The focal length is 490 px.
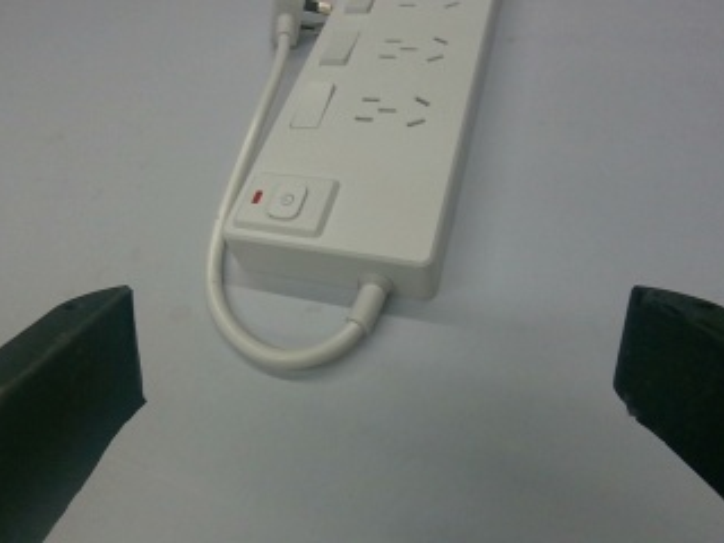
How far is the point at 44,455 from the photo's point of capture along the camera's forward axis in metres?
0.063

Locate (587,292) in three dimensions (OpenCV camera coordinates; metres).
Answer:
(0.083, 0.008, 0.187)

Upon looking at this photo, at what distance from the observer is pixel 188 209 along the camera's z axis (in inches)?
9.37

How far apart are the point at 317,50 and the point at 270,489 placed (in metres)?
0.207

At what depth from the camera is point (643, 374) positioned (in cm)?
8.7

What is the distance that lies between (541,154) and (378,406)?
0.442 feet

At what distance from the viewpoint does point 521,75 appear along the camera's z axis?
255mm

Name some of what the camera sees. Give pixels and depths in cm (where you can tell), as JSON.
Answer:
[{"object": "strip", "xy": [383, 136], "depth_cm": 21.0}, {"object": "white cord", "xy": [277, 360]}]

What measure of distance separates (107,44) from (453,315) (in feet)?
1.045

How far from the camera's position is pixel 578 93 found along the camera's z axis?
0.243 meters

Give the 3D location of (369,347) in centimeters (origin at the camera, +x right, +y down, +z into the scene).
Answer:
(0.3, 2.9, 18.6)

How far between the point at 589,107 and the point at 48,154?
0.296 m

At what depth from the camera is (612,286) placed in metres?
0.187

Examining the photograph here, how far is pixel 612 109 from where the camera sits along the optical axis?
9.25 inches

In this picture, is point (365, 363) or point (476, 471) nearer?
point (476, 471)

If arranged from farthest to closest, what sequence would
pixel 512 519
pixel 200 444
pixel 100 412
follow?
pixel 200 444 → pixel 512 519 → pixel 100 412

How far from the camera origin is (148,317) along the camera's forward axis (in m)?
0.207

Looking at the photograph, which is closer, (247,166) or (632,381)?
(632,381)
